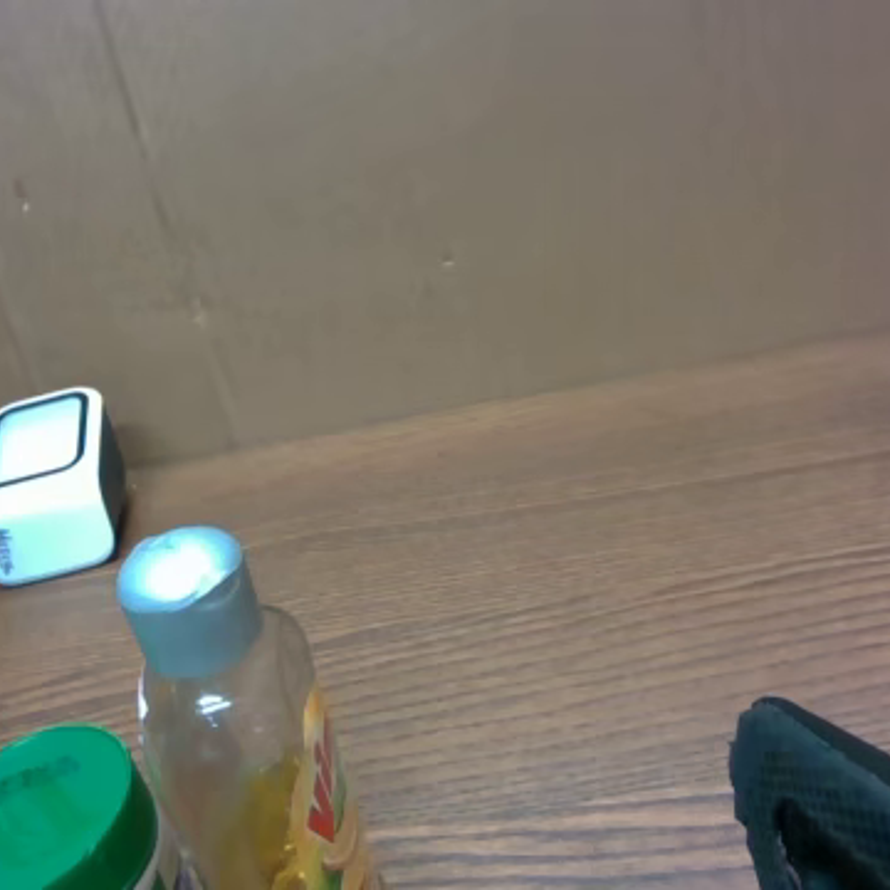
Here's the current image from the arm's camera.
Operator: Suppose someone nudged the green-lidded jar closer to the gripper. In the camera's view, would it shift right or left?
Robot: right
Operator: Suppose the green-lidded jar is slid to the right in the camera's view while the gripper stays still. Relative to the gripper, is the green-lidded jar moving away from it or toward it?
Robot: toward it
